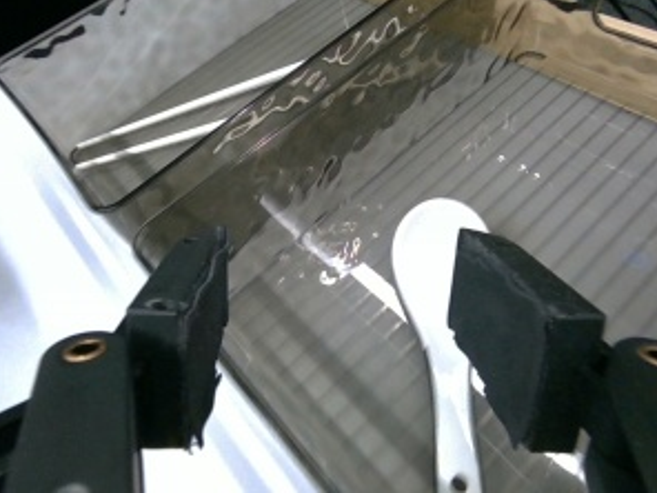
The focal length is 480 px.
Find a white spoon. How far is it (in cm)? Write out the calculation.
Location: (431, 223)
Edges: (435, 462), (440, 200)
Size in pixels = √((440 - 435)² + (462 - 200)²) = 262 px
Real size ≈ 10.8 cm
Distance from the camera = focal length · real size / size in pixels = 480 · 10.8 / 262 = 19.8 cm
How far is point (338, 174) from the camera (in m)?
0.263
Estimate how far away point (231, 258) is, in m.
0.252
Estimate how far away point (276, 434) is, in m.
0.134
